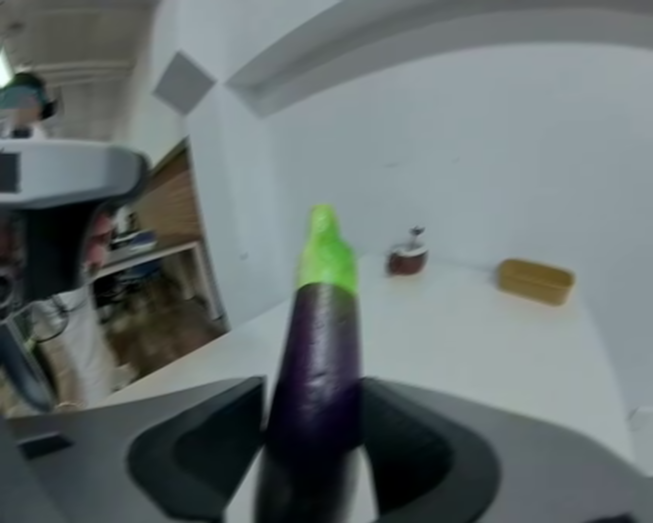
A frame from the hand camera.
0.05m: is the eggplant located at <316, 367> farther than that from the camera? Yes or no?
yes

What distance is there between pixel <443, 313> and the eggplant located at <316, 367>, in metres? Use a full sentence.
The straight-line distance between pixel <443, 313> and the eggplant located at <316, 367> is 0.41m.

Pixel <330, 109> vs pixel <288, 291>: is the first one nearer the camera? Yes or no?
yes

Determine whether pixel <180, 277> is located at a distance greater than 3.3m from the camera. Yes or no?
no

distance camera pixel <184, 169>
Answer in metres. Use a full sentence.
Pixel <184, 169> sits 1.83m from the camera.

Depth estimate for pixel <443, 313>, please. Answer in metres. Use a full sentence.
The depth of pixel <443, 313> is 0.43m.

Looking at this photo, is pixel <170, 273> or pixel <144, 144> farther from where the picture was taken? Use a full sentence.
Between pixel <144, 144> and pixel <170, 273>, the one that lies farther from the camera is pixel <170, 273>.

